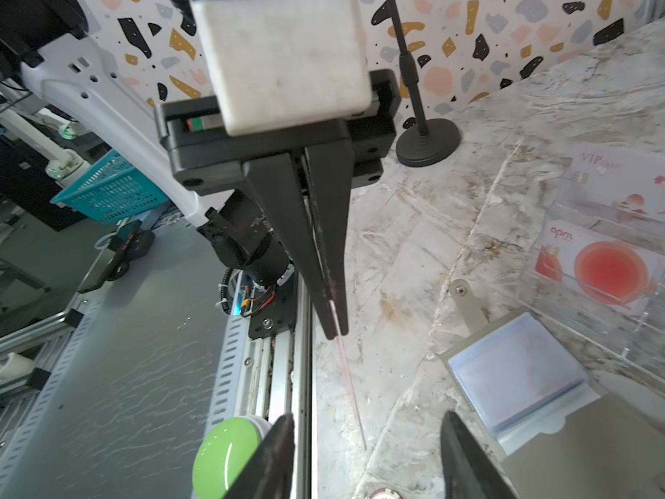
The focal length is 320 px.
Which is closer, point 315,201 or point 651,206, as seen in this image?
point 315,201

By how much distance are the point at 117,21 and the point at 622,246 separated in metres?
0.772

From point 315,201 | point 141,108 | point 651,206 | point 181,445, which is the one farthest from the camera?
point 181,445

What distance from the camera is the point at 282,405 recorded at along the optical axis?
37.8 centimetres

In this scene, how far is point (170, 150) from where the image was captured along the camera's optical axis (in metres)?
0.129

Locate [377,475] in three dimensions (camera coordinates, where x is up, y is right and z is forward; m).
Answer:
(-0.193, 0.043, 0.290)

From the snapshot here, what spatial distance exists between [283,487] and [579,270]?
308mm

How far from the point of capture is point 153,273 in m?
0.693

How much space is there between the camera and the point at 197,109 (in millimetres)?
131

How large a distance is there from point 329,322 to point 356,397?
0.233m

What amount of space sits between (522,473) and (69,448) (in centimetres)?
57.9

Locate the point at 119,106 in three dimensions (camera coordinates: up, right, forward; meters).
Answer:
(0.133, -0.210, 0.345)

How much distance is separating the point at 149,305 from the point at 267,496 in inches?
25.19

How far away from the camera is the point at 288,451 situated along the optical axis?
8.8 cm

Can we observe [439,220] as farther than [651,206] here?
Yes

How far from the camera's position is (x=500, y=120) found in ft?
1.691

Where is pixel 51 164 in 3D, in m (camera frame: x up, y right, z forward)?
(0.253, -0.884, 1.125)

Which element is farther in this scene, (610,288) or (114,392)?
(114,392)

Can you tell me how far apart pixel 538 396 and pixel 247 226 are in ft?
1.161

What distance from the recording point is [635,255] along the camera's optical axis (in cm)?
23.1

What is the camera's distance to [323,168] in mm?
133

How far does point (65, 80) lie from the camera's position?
0.322m

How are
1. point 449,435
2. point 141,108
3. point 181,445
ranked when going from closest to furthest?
point 449,435
point 141,108
point 181,445
